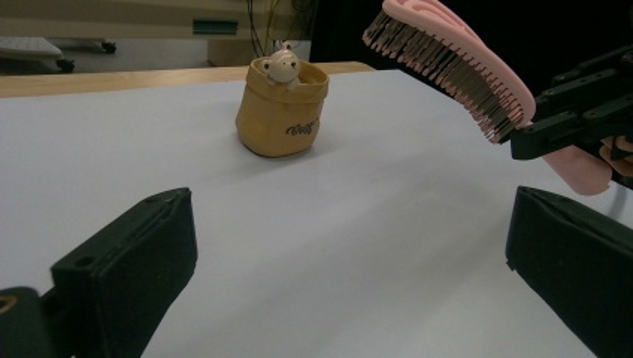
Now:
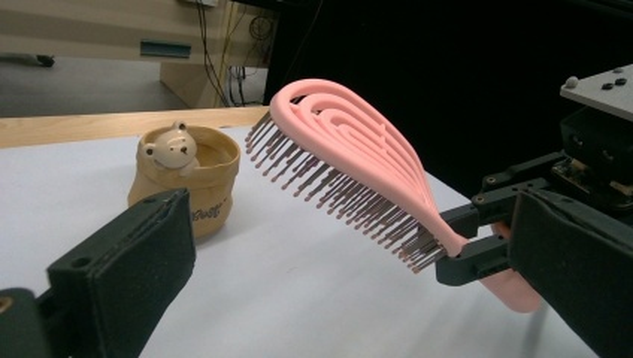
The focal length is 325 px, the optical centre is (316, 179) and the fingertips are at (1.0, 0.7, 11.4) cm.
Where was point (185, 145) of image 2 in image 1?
[294, 61]
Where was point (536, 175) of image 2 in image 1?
[605, 67]
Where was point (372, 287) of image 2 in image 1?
[445, 190]
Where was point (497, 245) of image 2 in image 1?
[569, 117]
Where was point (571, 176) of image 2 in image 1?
out of view
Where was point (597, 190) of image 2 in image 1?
out of view
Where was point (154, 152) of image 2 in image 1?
[270, 67]
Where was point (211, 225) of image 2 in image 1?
[305, 142]
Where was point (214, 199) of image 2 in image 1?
[309, 116]
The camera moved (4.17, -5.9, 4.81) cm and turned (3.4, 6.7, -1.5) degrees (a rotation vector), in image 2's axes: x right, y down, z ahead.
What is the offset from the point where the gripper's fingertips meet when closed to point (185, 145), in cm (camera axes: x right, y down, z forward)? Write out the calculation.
In image 1: (294, 61)
Lens distortion: small
Corrected for the turn = (294, 61) rotated by (-3.4, -6.7, 1.5) degrees = (259, 80)
Parallax in x = 259 − 185 = 74 px
Pixels from centre = 259 − 316 = -57 px
Depth = (focal length × move right − pixels from centre × move ahead) / parallax = (325 × 4.17 − (-57) × 4.81) / 74 = (1355.25 − (-274.17)) / 74 = 1629.42 / 74 = 22.0 cm
Right of the camera = (x − centre x) × depth / focal length = (185 − 316) × 22.0 / 325 = -8.9 cm
Down from the camera = (y − centre y) × depth / focal length = (145 − 179) × 22.0 / 325 = -2.3 cm
Offset = (right, down, depth) − fingertips = (-8.9, -2.3, 22.0) − (1.0, 0.7, 11.4) = (-9.9, -3.0, 10.6) cm
Is that point where the fingertips would close? no
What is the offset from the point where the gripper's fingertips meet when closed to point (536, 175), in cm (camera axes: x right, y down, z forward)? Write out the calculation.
In image 1: (605, 67)
Lens distortion: small
Corrected for the turn = (605, 67) rotated by (-3.4, -6.7, 1.5) degrees = (541, 103)
Parallax in y = 103 − 175 = -72 px
Pixels from centre = 103 − 179 = -76 px
Depth = (focal length × move down − pixels from centre × move ahead) / parallax = (325 × (-5.9) − (-76) × 4.81) / (-72) = (-1917.5 − (-365.56)) / (-72) = -1551.94 / (-72) = 21.6 cm
Right of the camera ≈ 14.8 cm
Down from the camera ≈ -0.3 cm
Offset = (right, down, depth) − fingertips = (14.8, -0.3, 21.6) − (1.0, 0.7, 11.4) = (13.8, -1.0, 10.2) cm
Is that point where the fingertips would close? no
